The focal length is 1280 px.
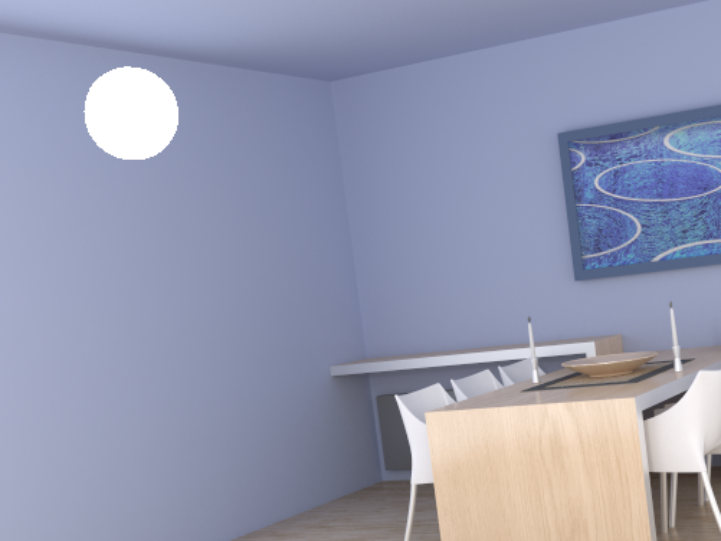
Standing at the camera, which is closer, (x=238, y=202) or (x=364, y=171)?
(x=238, y=202)

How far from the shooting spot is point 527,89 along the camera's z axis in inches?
311

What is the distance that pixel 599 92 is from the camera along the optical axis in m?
7.67

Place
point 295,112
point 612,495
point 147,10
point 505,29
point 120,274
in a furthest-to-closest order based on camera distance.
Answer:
point 295,112, point 505,29, point 120,274, point 147,10, point 612,495

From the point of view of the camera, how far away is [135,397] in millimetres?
6662

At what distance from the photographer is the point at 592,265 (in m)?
7.67

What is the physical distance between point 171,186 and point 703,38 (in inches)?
123

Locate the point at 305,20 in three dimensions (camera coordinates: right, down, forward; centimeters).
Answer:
(-27, -127, 668)

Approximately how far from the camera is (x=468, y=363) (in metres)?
7.71

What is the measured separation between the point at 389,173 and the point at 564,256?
135cm

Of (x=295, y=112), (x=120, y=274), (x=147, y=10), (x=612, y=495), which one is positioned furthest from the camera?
(x=295, y=112)

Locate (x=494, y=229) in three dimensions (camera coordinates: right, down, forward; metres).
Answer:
(0.85, -0.26, 8.08)

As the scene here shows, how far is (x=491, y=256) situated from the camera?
8.10 meters

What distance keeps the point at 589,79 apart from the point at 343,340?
2297 millimetres

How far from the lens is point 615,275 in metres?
7.59

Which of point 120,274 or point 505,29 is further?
point 505,29

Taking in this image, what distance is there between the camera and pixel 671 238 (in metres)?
7.41

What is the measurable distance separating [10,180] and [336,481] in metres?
3.02

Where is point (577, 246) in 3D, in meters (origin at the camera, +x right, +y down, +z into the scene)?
(1.32, -0.15, 7.71)

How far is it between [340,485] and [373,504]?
494 mm

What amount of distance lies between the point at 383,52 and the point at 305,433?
2.37 meters

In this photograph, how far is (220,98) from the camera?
760cm

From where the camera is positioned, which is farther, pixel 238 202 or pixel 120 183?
pixel 238 202
